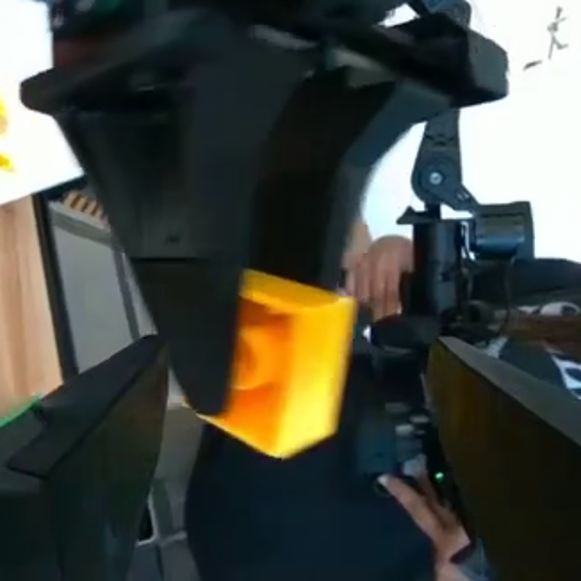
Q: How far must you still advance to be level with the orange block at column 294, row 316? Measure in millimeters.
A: around 5 mm
